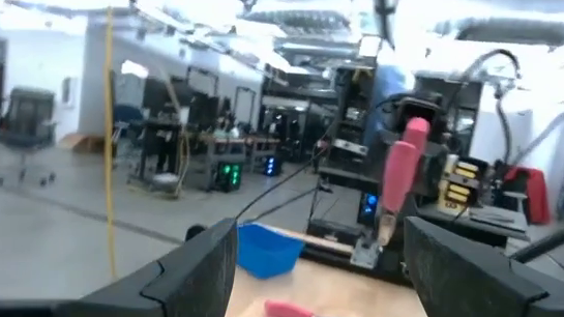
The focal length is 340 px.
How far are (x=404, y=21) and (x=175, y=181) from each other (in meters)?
3.413

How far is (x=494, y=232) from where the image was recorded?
1062 mm

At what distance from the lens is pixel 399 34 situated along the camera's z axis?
4.022 m

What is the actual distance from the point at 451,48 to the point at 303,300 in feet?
14.315

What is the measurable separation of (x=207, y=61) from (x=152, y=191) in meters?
2.133

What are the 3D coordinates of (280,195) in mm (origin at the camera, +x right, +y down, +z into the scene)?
(-13, 540, 4902)

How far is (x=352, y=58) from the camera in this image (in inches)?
204.46

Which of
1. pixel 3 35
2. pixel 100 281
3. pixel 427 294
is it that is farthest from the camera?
pixel 3 35

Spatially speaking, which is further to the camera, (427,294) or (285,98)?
(285,98)

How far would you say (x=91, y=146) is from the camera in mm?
5348

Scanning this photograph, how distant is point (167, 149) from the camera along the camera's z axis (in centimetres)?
471.7

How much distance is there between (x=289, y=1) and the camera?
177.84 inches

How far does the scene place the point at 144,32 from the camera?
505.9 centimetres

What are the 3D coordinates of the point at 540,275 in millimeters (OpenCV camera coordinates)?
(52, 23, 65)

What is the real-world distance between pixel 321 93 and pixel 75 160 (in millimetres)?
4034

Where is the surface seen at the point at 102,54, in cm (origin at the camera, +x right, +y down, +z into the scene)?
(-272.0, -157.8, 515.9)

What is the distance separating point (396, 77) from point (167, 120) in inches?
145.32

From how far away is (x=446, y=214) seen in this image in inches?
45.24

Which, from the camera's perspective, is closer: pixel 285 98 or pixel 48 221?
pixel 48 221

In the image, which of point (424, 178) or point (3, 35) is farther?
point (3, 35)

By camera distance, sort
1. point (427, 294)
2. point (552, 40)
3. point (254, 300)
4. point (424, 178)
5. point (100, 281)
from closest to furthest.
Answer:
point (427, 294) < point (424, 178) < point (254, 300) < point (100, 281) < point (552, 40)

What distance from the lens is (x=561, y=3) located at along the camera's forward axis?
366.7 centimetres

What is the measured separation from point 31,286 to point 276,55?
4262 mm
